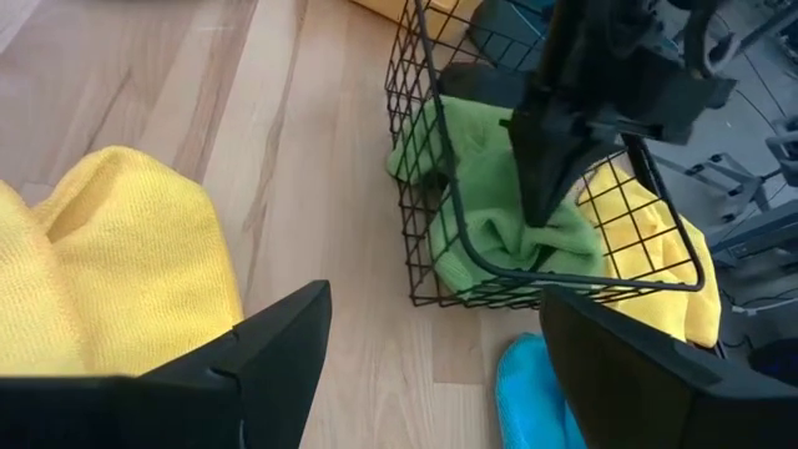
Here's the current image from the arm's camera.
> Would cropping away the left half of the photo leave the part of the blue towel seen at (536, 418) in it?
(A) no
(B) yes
B
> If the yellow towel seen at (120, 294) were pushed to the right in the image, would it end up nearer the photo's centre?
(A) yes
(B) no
A
